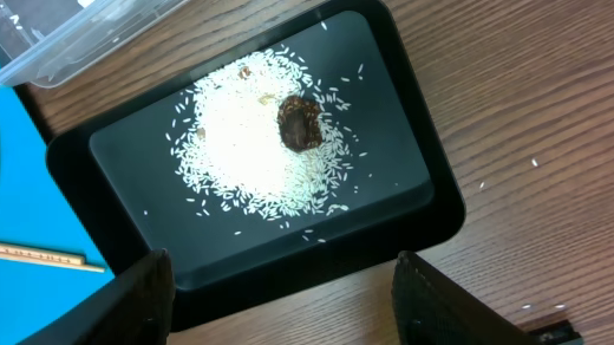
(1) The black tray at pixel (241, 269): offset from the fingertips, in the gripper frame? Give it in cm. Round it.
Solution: 4 centimetres left; 18 centimetres down; 19 centimetres forward.
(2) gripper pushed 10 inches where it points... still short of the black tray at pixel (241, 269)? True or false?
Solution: False.
